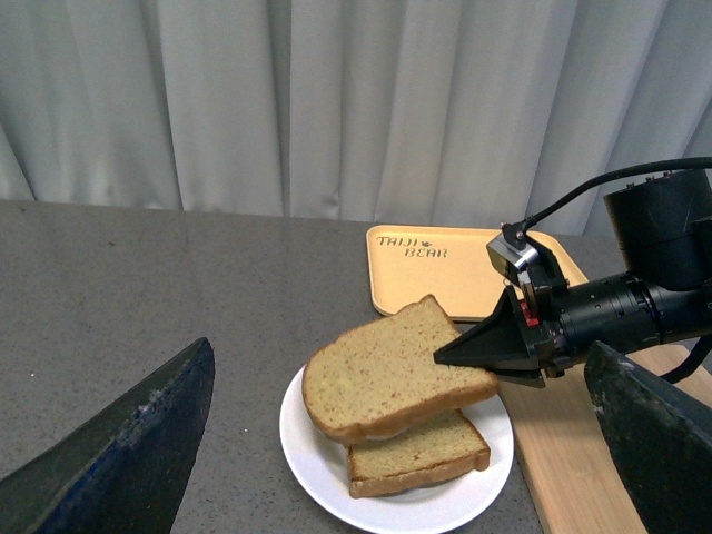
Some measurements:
How far would I have to move to get from the plate at (322, 467) to the yellow bear tray at (445, 267) in a straight line?
37.9 cm.
What's the 3D distance the spot at (396, 507) to the spot at (584, 451)?
18.0 cm.
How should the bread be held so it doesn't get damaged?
Grip it gently by the edge, since squeezing hard could crush or tear it.
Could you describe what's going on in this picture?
A black robotic arm is gripping a slice of bread above another slice on a white plate. The plate sits on a dark grey table, with a wooden board and a pale yellow tray nearby. A light grey curtain hangs in the background.
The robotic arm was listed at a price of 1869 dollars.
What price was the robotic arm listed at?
1869 dollars
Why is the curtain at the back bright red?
It isn't red; the curtain is a light grey.
